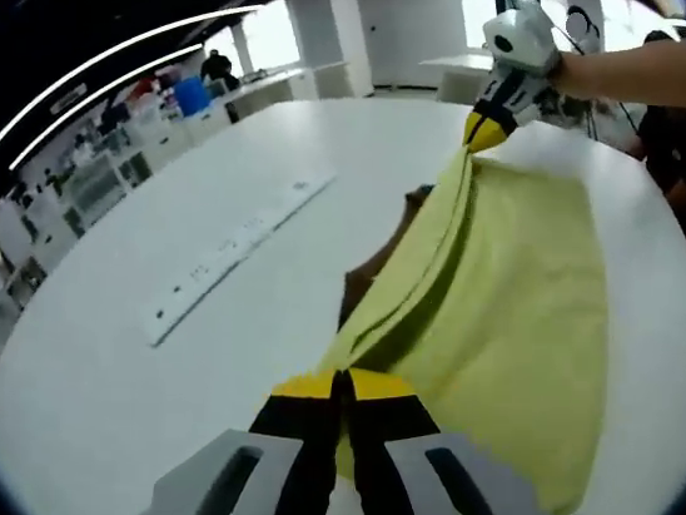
How far does pixel (512, 333) sit from pixel (227, 80)? Answer in inches.
approx. 149.8 inches

How much distance separates the camera from pixel (296, 58)? Answer in inches.
approx. 154.9 inches

what is distance of pixel (264, 278) to the camera
Answer in inches.
approx. 9.3 inches

Is pixel (227, 253) in excess of 20 inches from the lens? (yes/no)
no

Which of the two, pixel (512, 333) or pixel (269, 310), is further from the camera?
pixel (269, 310)

I need to know: is pixel (227, 80) over 60 inches from the camera? (yes/no)
yes

